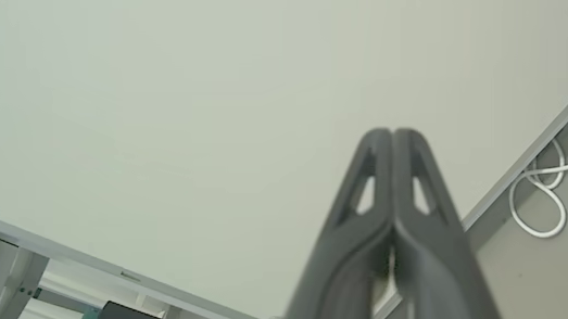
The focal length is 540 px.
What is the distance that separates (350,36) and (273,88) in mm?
132

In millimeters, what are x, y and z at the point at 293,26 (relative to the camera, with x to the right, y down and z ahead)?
(12, -173, 690)

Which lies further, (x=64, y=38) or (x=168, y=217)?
(x=168, y=217)

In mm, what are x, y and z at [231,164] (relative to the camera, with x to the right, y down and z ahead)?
(-75, 6, 829)

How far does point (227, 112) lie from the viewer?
2.550 ft

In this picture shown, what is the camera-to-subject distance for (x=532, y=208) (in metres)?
0.810

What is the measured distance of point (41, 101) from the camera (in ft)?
2.630

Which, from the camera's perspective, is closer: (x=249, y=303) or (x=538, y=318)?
(x=538, y=318)

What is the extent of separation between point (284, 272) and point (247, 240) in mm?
93

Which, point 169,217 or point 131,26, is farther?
point 169,217

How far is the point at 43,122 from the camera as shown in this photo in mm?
821

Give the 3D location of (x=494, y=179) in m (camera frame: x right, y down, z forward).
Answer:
(0.328, 0.034, 0.796)

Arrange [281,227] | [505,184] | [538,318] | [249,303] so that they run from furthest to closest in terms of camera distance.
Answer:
[249,303] > [281,227] > [505,184] > [538,318]

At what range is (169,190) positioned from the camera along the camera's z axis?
0.871 m

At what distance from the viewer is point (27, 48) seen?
0.755 meters

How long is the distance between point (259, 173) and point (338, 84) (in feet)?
0.642

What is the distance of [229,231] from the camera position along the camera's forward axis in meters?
0.909

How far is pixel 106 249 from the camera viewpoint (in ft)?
3.138

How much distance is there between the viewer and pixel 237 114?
2.550 ft

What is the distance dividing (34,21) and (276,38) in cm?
30.4

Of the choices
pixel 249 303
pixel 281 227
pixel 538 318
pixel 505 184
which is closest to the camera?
pixel 538 318

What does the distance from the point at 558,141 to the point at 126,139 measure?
0.671 m

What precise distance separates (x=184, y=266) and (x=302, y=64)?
0.435 metres
